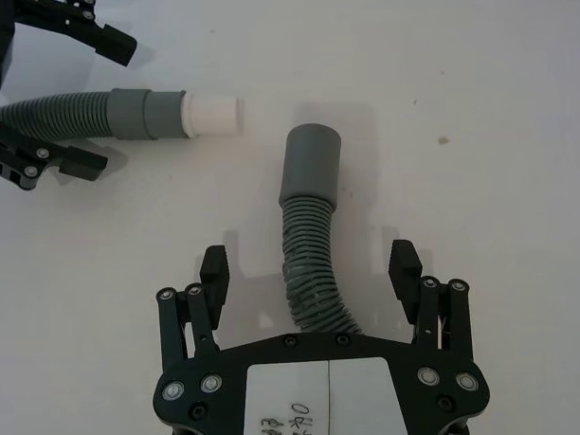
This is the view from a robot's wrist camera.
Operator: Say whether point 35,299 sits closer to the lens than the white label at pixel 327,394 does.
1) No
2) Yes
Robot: 1
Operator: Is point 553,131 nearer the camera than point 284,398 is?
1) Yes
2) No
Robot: 2
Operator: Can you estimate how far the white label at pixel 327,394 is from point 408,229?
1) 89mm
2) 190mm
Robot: 1
